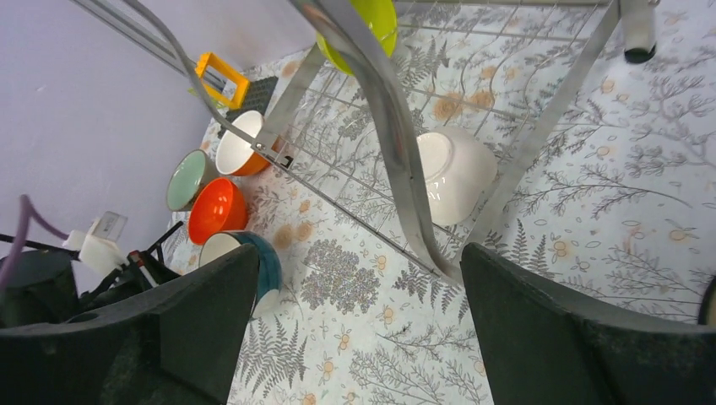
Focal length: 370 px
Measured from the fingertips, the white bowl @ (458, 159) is 18.2cm away.
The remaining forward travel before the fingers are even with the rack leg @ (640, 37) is 23.6cm.
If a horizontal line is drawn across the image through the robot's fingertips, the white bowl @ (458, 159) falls above it.
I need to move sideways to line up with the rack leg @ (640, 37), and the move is 24.5cm to the right.
